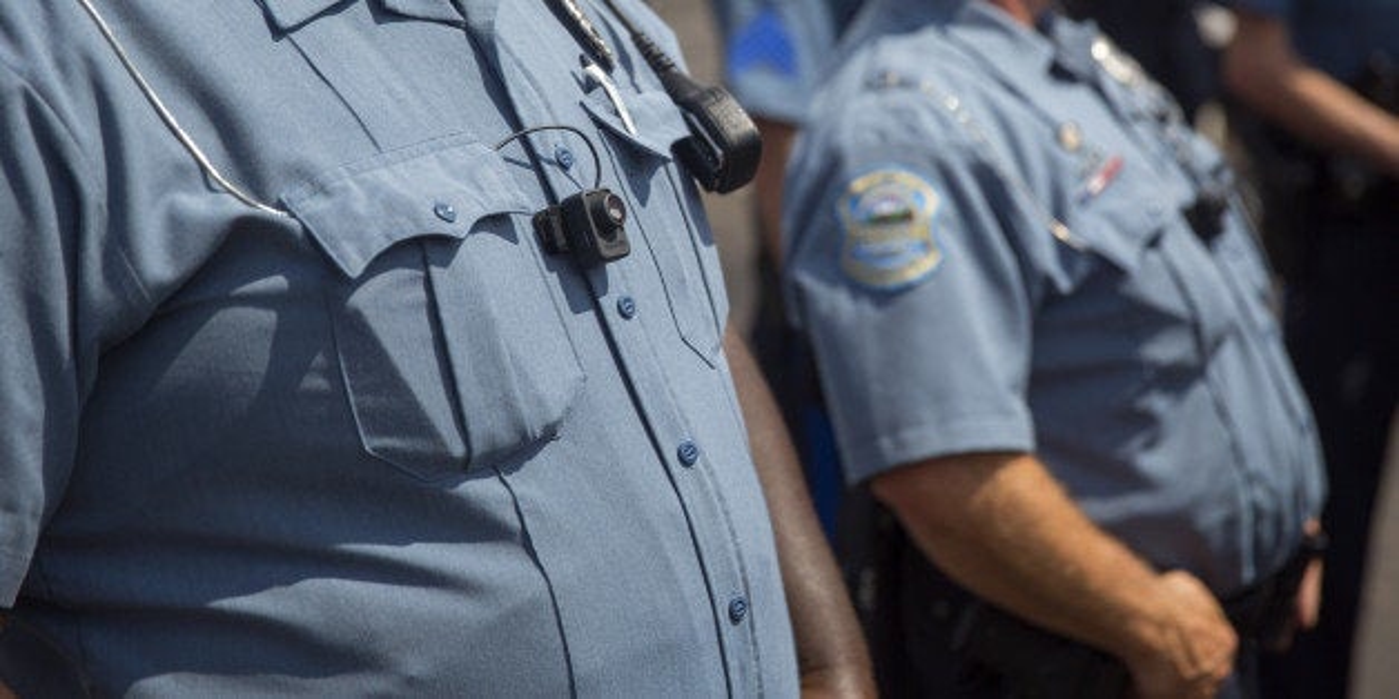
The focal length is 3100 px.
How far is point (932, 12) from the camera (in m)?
2.565
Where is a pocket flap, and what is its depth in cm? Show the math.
Location: (404, 199)
Endpoints: (297, 219), (511, 176)
Span in the image = sqrt((511 - 297)**2 + (219 - 176)**2) = 218 px
Real span ~ 11.7 cm
Depth = focal length * real span / span in the image = 3100 * 11.7 / 218 = 166.4 cm
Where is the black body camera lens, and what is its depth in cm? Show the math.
Location: (587, 228)
Endpoints: (535, 225), (624, 228)
Span in the image = sqrt((624 - 535)**2 + (228 - 225)**2) = 89 px
Real span ~ 5.0 cm
Depth = focal length * real span / span in the image = 3100 * 5.0 / 89 = 174.2 cm
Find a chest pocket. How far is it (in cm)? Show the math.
Location: (439, 310)
Endpoints: (390, 154), (488, 461)
Span in the image = sqrt((488 - 390)**2 + (461 - 154)**2) = 322 px
Real span ~ 17.4 cm
Depth = focal length * real span / span in the image = 3100 * 17.4 / 322 = 167.5 cm
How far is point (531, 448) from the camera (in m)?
1.703
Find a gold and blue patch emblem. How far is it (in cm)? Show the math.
Location: (889, 230)
Endpoints: (887, 290), (892, 170)
Span in the image = sqrt((892 - 887)**2 + (290 - 170)**2) = 120 px
Real span ~ 9.2 cm
Depth = focal length * real span / span in the image = 3100 * 9.2 / 120 = 237.7 cm
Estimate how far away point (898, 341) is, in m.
2.365
